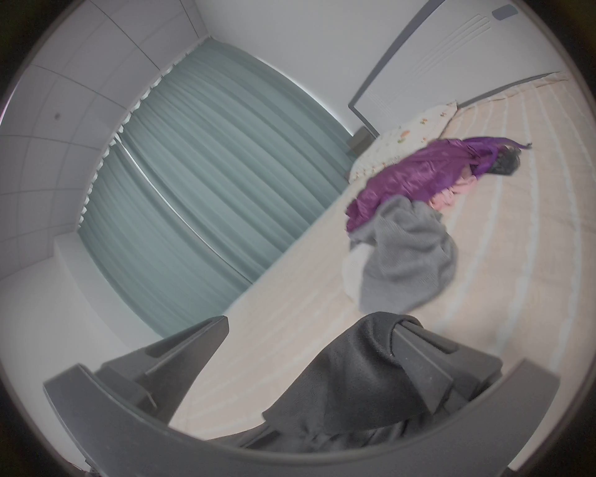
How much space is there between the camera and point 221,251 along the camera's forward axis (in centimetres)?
141.1

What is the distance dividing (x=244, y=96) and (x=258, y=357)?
191.7cm

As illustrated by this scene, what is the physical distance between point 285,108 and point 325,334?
1.711 meters

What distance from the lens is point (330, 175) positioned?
4.624 feet

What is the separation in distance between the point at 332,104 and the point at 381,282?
1573mm

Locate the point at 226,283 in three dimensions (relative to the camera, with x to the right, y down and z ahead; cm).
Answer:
(-69.5, 43.2, 146.4)

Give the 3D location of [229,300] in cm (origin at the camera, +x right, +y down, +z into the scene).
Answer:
(-69.1, 62.2, 150.1)

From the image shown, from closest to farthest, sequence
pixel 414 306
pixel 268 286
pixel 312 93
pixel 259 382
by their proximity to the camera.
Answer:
pixel 414 306
pixel 259 382
pixel 268 286
pixel 312 93

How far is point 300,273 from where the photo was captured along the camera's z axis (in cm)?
64.0

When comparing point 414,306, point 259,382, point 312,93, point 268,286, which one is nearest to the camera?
point 414,306

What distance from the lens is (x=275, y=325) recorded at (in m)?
0.459

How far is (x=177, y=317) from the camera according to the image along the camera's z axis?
1.502 m

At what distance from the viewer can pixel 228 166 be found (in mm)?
1286

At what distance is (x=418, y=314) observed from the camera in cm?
17.6

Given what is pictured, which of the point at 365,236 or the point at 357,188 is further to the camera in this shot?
the point at 357,188

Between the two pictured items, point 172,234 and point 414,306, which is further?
point 172,234

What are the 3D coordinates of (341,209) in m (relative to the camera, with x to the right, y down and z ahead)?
(0.234, -0.156, 0.840)

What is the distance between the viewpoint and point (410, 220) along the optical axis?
0.205 m

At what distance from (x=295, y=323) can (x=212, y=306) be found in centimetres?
150.9

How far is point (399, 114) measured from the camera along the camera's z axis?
2.387 feet

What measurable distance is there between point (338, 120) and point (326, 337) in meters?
1.682

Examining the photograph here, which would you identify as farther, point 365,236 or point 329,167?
point 329,167

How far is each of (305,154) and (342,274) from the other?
131.5cm
